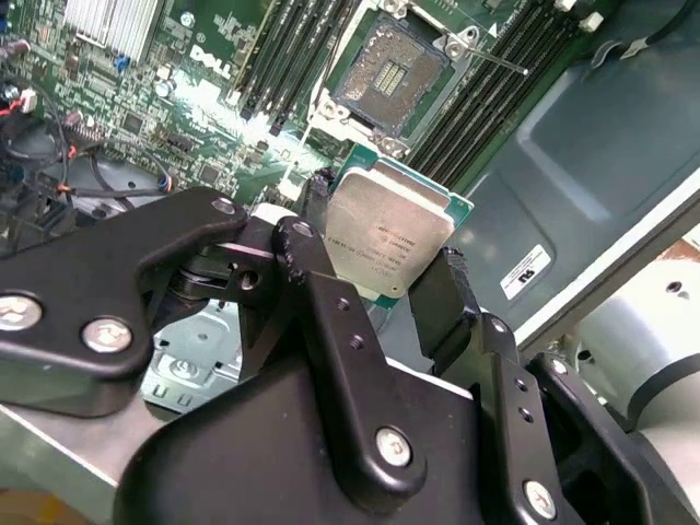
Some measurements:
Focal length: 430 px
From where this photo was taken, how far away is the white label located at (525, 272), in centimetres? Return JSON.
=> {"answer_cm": 22.2}
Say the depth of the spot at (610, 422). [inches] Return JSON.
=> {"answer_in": 4.0}
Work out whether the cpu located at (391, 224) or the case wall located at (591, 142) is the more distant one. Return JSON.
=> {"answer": "case wall"}
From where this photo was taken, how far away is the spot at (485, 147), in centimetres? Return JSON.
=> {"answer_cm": 29.5}
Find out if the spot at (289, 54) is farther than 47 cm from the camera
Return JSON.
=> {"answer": false}
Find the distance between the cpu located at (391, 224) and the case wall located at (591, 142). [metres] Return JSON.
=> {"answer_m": 0.149}
